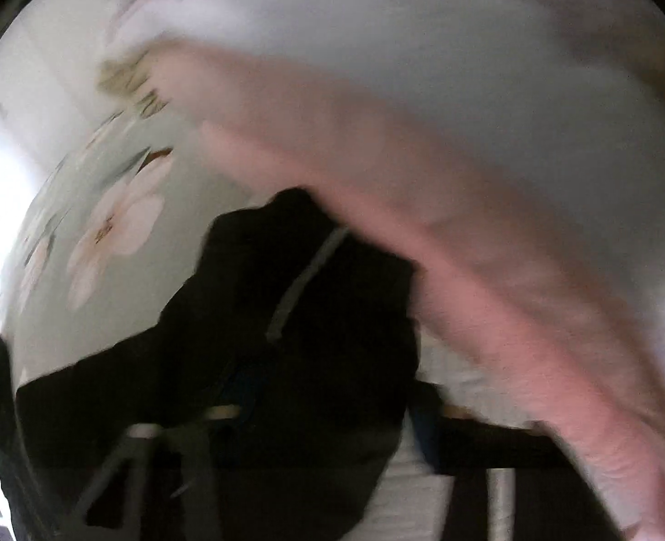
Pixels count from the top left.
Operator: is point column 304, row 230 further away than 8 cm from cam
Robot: yes
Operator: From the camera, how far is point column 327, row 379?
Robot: about 13.5 cm
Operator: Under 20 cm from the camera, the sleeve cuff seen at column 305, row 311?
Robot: yes
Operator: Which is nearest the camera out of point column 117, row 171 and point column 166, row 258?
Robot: point column 166, row 258
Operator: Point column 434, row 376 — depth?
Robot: about 16.6 cm
